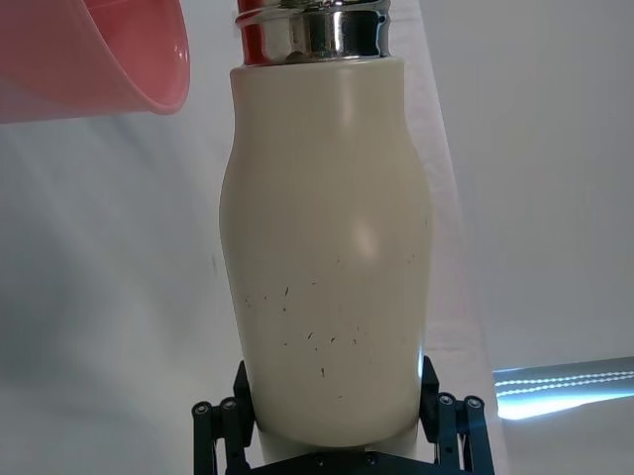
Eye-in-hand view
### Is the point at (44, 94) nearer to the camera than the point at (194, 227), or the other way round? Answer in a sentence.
In this photo, of the point at (194, 227) and the point at (44, 94), the one closer to the camera is the point at (44, 94).

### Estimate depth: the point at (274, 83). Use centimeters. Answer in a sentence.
The estimated depth of the point at (274, 83) from the camera is 9.2 centimetres.

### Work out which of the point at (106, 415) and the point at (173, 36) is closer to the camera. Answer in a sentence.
Of the point at (173, 36) and the point at (106, 415), the one nearer the lens is the point at (173, 36).

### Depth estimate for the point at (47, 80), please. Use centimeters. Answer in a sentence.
From the lens, the point at (47, 80) is about 9.0 centimetres away.

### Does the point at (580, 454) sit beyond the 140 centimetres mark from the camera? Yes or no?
no

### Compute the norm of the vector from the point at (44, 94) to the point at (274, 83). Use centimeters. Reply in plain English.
Straight-line distance, the point at (44, 94) to the point at (274, 83): 5.7 centimetres.

